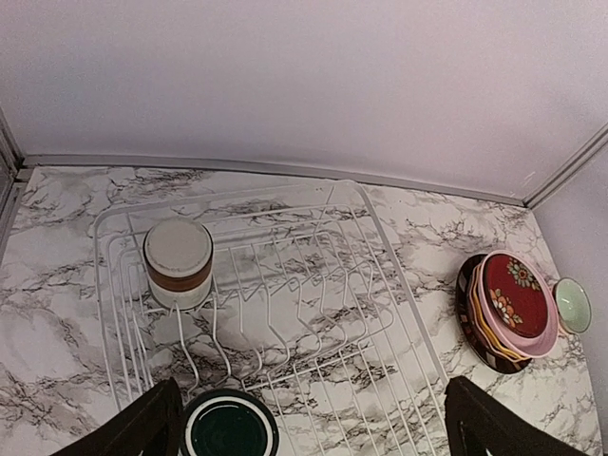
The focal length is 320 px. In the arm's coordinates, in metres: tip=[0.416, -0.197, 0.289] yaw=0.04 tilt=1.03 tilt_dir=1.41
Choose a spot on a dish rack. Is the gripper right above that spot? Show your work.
Dish rack: at (309, 323)
Where the gripper would land: (248, 411)
Offset right in the image ≈ 0.086 m
Offset up in the image ≈ 0.117 m
Image right, in the arm's axes = (cos(yaw), sin(yaw)) = (cos(0.04), sin(0.04)) = (0.999, 0.040)
Image up, in the arm's axes = (-sin(yaw), cos(yaw)) = (-0.040, 0.999)
Move = offset right · image right + offset up · image up = 0.086 · (0.999, 0.040) + 0.117 · (-0.040, 0.999) = (0.081, 0.120) m
Target = tip + move = (0.416, -0.197) + (0.081, 0.120) = (0.497, -0.077) m
Distance to move = √(0.081² + 0.120²) = 0.145 m
Lined up (within 0.02 m)? 0.145 ≥ 0.02, so no
